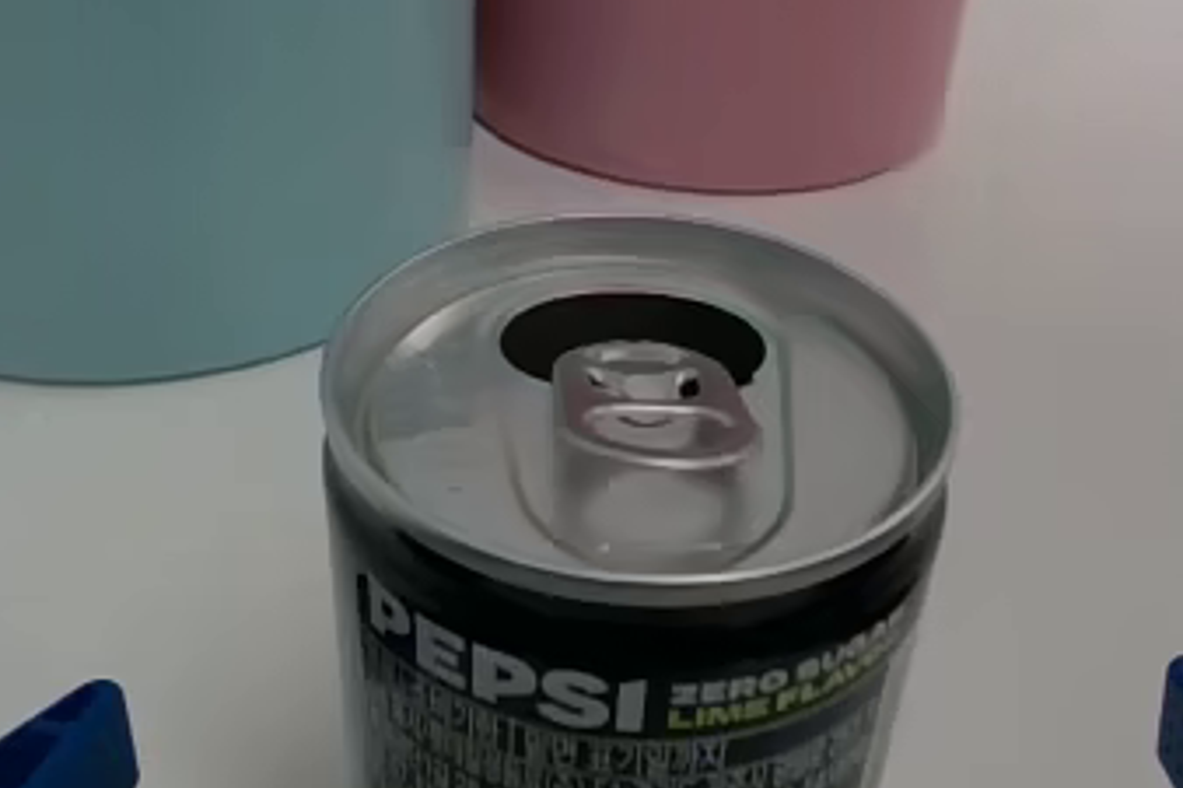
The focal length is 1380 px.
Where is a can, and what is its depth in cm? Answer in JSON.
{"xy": [628, 607], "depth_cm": 9.7}
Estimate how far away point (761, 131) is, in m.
0.37
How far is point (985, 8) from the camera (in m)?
0.51
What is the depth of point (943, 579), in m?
0.25
